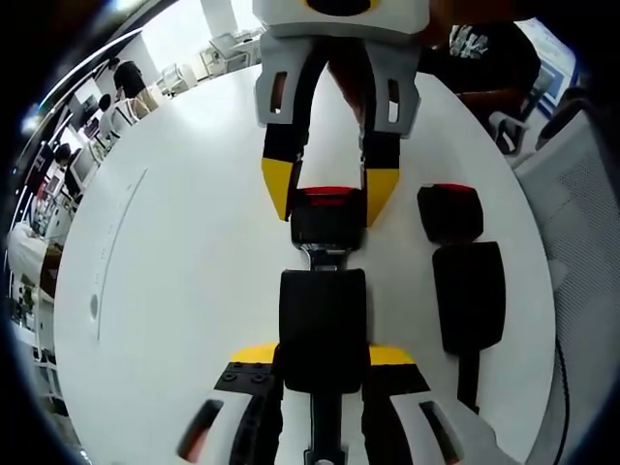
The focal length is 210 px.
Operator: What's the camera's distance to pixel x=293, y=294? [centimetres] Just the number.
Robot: 10.5
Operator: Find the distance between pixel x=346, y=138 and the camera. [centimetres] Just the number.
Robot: 19.5
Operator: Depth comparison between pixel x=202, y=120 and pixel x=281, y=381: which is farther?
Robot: pixel x=202, y=120
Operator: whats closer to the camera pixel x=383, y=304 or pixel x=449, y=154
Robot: pixel x=383, y=304
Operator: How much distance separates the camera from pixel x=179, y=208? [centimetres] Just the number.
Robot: 18.3
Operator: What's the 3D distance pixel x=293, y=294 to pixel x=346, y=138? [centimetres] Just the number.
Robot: 17.1
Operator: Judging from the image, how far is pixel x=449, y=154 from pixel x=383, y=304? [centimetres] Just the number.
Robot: 17.8
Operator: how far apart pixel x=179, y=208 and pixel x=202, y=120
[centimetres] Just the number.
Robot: 20.2
